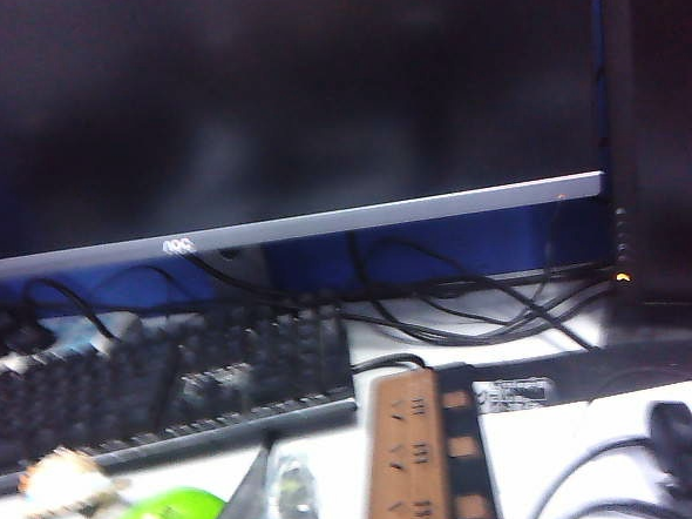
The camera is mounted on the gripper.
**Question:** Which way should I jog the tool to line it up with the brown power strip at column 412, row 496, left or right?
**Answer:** Right

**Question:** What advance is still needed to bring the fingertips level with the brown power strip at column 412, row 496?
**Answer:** 10.8 cm

